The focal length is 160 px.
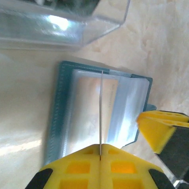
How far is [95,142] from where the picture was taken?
0.163m

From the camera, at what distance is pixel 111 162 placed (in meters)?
0.070

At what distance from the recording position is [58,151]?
0.133m

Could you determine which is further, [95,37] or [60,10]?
[95,37]

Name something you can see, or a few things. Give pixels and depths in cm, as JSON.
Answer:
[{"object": "thin plastic card", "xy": [87, 106], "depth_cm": 14.2}]

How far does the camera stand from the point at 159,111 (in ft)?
0.663

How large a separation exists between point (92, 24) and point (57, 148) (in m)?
0.111

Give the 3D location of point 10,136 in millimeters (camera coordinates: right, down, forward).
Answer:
(-59, 30, 110)

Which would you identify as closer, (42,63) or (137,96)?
(42,63)

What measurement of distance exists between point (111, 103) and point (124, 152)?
0.294 ft

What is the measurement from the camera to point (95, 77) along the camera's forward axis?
14.0 cm

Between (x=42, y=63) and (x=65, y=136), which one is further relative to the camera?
(x=65, y=136)

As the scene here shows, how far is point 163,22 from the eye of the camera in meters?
0.221

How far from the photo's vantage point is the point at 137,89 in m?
0.199

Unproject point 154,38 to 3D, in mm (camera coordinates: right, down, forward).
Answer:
(84, -79, 215)

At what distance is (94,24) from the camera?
13.7 centimetres

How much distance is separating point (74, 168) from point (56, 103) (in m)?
0.062

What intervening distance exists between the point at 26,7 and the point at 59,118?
81mm
